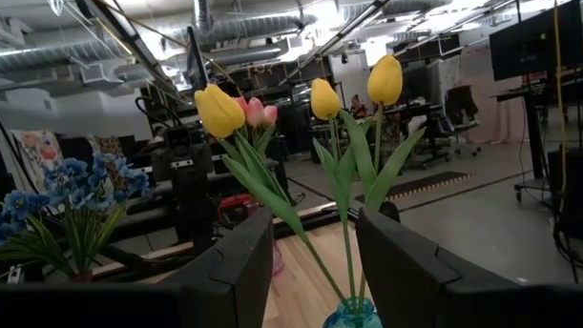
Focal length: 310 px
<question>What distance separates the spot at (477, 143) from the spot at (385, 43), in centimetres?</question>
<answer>Close to 233 cm.</answer>
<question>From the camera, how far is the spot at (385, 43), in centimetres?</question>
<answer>That's 558 cm.</answer>
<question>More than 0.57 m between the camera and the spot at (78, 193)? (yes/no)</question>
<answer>No</answer>
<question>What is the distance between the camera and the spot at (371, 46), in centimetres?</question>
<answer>Estimated at 562 cm.</answer>
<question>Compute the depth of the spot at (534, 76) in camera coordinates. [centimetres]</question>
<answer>It's about 250 cm away.</answer>
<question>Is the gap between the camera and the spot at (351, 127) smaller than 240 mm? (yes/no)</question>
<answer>No</answer>
